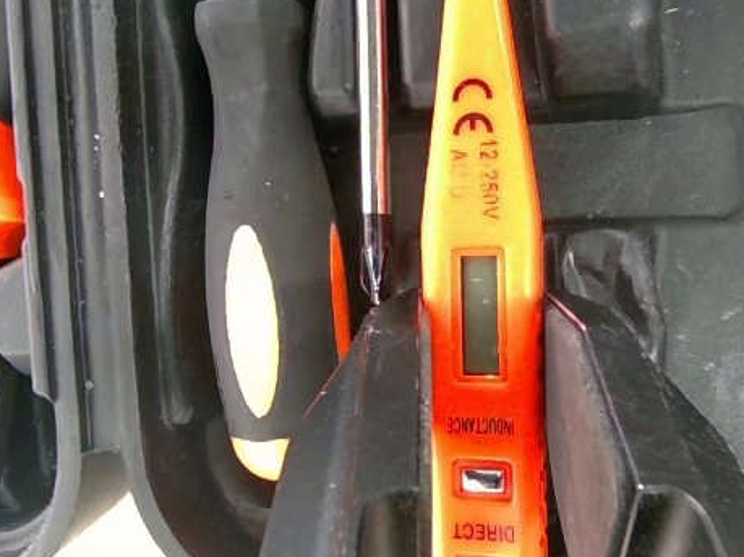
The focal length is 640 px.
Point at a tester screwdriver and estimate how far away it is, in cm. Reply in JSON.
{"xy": [474, 259], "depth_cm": 8.8}
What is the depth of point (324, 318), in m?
0.106
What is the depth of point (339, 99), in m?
0.105
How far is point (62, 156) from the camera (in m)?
0.107
